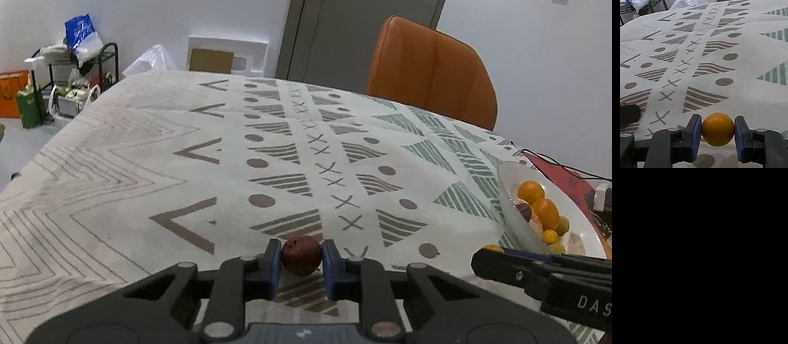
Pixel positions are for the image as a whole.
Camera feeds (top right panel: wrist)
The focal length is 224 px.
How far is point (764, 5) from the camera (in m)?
0.389
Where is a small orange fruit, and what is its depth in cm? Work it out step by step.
Position in the image: (718, 129)
Edge pixels: (717, 112), (717, 146)
Apparent size = 146 - 112 = 34 px
Actual size ~ 2.0 cm
Depth = focal length * actual size / apparent size = 224 * 2.0 / 34 = 13.2 cm
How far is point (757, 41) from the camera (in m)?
0.285
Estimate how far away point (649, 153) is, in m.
0.073
